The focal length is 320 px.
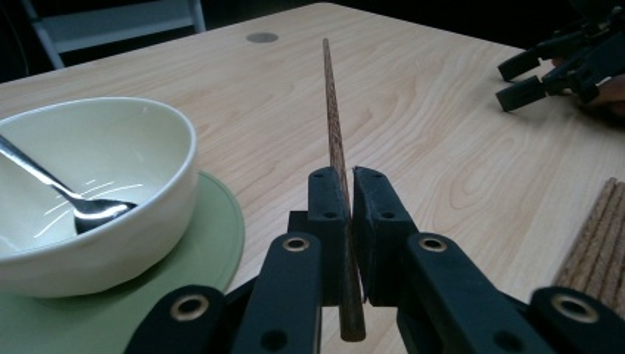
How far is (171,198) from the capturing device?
5.66 inches

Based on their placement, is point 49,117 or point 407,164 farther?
point 407,164

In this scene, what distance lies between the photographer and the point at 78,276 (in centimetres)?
13.2

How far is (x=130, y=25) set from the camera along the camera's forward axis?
152.6cm

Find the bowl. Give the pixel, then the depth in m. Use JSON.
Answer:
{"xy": [95, 192], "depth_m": 0.205}

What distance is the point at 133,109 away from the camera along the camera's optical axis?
19.8 centimetres

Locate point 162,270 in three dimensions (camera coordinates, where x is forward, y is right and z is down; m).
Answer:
(0.181, -0.085, 0.053)

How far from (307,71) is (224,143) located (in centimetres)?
17.6

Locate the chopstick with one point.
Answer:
[335,148]

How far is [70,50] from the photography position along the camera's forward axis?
4.600ft

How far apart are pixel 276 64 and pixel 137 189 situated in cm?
27.0

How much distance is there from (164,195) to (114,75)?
0.33m

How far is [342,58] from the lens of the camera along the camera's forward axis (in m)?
0.44

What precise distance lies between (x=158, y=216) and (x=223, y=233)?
66mm

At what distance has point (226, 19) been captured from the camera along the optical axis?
203.7cm

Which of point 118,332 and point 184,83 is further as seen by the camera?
point 184,83

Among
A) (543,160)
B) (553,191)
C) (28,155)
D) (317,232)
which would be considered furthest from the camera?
(543,160)

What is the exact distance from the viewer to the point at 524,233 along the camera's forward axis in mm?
217

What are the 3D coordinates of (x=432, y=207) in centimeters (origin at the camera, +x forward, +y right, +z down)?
(23.3, 8.7, 2.2)
